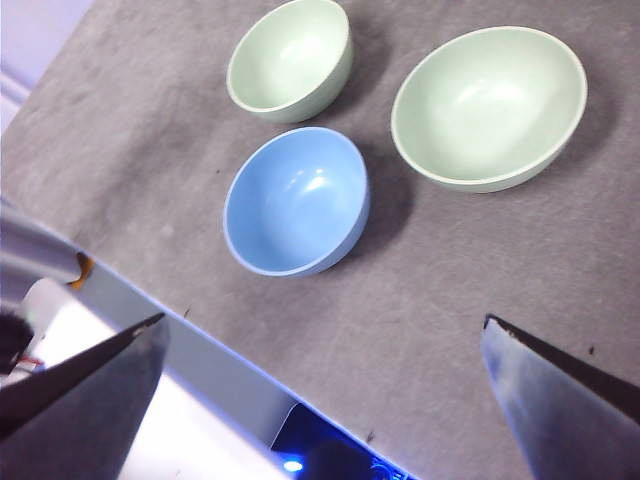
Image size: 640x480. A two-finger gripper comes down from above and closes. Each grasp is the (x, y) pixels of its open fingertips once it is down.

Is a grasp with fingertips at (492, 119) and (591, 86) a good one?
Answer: Yes

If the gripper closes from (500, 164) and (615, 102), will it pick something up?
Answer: No

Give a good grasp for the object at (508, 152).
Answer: [[488, 125], [597, 94]]

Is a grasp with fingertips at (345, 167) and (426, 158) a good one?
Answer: No

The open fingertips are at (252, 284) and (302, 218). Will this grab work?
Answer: Yes

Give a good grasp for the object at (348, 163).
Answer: [[246, 276], [300, 215]]

